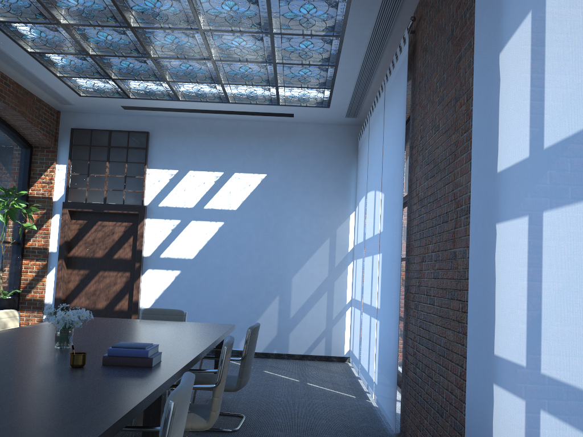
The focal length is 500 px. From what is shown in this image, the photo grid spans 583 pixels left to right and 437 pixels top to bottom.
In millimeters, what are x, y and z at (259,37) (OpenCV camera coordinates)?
(-352, -2240, 5626)

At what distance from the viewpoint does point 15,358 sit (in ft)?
10.0

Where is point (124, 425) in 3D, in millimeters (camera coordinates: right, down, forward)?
(-659, 742, 1997)

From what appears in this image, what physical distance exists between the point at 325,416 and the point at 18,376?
3223 mm

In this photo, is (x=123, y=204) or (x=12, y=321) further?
(x=123, y=204)

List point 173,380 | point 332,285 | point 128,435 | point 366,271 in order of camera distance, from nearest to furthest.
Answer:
point 173,380, point 128,435, point 366,271, point 332,285

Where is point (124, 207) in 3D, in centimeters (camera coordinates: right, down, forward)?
(-280, -52, 846)

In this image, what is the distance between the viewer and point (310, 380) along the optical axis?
6.76m

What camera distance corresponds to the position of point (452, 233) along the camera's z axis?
3343mm

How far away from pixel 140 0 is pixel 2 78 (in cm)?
326

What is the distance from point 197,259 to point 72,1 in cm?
441

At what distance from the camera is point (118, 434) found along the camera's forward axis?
4.20m

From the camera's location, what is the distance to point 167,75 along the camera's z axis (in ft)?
22.5

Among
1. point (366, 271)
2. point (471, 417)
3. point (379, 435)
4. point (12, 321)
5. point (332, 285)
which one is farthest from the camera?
point (332, 285)

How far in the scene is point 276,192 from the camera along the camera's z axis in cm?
855

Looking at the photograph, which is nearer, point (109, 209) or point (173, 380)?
point (173, 380)

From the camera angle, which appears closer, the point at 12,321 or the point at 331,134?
the point at 12,321

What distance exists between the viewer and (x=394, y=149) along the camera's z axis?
17.0 ft

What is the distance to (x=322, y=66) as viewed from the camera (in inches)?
248

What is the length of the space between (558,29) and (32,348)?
352 cm

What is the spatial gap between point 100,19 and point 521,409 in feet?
17.7

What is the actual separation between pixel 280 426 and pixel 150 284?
14.9ft

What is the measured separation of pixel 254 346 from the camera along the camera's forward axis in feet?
15.2
